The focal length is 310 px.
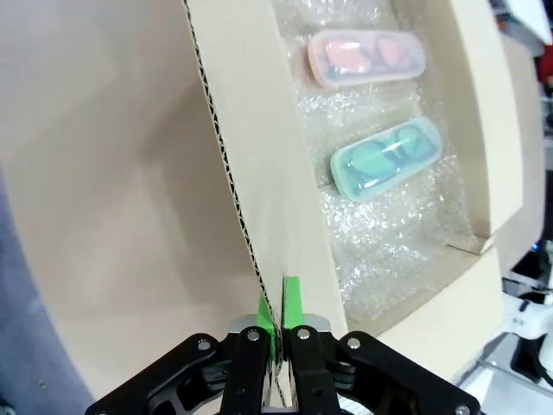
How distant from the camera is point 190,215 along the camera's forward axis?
0.898ft

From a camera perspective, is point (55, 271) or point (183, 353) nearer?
point (183, 353)

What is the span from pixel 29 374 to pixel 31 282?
0.372ft

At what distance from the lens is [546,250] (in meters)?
1.512

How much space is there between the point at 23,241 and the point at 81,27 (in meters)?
0.198

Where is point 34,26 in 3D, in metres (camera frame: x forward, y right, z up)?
(0.184, -0.218, 0.168)

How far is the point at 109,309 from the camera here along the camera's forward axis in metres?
0.254

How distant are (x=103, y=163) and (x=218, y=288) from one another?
0.518 ft

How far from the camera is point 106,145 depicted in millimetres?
236

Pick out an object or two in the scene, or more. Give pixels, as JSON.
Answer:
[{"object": "mint case", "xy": [387, 160]}, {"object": "pink case", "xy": [366, 58]}]

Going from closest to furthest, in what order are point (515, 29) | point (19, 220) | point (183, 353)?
point (183, 353) → point (19, 220) → point (515, 29)

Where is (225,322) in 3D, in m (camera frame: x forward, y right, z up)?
(0.304, -0.052, -0.112)

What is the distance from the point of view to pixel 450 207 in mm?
297

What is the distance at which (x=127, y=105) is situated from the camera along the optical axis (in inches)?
9.34

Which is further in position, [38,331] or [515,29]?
[515,29]

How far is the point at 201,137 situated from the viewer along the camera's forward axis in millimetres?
269

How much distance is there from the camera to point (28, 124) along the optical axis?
0.663 ft

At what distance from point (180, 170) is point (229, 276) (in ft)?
0.364
